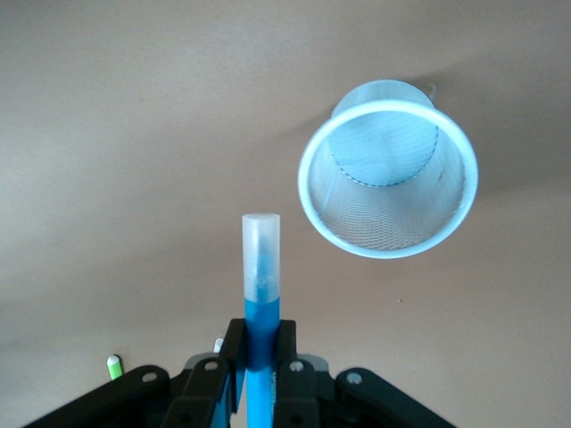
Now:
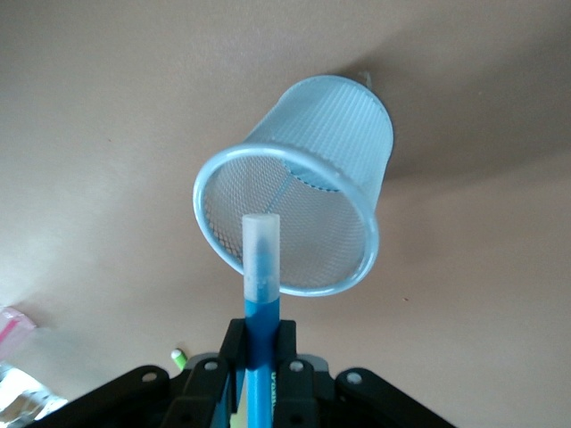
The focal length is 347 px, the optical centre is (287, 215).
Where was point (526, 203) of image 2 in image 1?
[526, 215]
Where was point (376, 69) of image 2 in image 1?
[442, 83]
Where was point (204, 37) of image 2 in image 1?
[297, 22]
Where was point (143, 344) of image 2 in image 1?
[69, 350]
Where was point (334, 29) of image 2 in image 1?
[418, 43]
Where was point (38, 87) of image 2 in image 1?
[79, 29]
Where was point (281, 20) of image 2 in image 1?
[375, 24]
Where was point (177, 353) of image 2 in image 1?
[115, 360]
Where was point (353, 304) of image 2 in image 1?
[348, 304]
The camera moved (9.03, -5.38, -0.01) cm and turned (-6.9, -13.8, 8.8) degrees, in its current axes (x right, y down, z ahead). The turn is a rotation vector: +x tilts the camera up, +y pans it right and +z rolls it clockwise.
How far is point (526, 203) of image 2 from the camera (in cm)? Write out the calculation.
Match in image 1: (526, 215)
Lens distortion: small
Without the rotation = (526, 215) rotated by (6.9, 13.8, -8.8) degrees = (675, 114)
Disparity in x = 675 - 526 = 149 px
Pixels from centre = 675 - 287 = 388 px
Depth = (focal length × move right - pixels from centre × move ahead) / disparity = (347 × 9.03 - 388 × (-0.01)) / 149 = (3133.41 - (-3.88)) / 149 = 3137.29 / 149 = 21.1 cm
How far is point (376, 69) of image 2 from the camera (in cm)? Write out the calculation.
Match in image 1: (442, 83)
Lens distortion: small
Without the rotation = (442, 83) rotated by (6.9, 13.8, -8.8) degrees = (539, -28)
Disparity in x = 539 - 376 = 163 px
Pixels from centre = 539 - 287 = 252 px
Depth = (focal length × move right - pixels from centre × move ahead) / disparity = (347 × 9.03 - 252 × (-0.01)) / 163 = (3133.41 - (-2.52)) / 163 = 3135.93 / 163 = 19.2 cm
